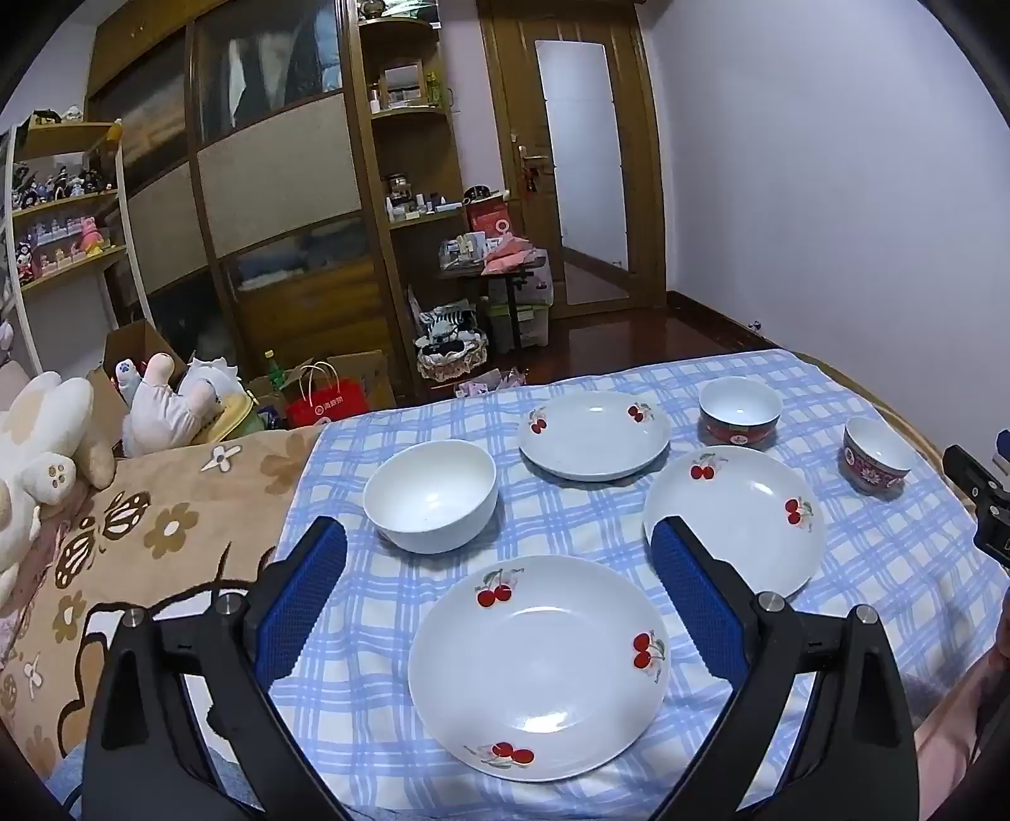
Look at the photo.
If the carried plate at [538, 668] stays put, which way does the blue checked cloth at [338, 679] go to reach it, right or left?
Right.
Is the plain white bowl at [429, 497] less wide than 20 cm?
Yes.
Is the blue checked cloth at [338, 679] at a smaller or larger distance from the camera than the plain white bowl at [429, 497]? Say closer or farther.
Closer.
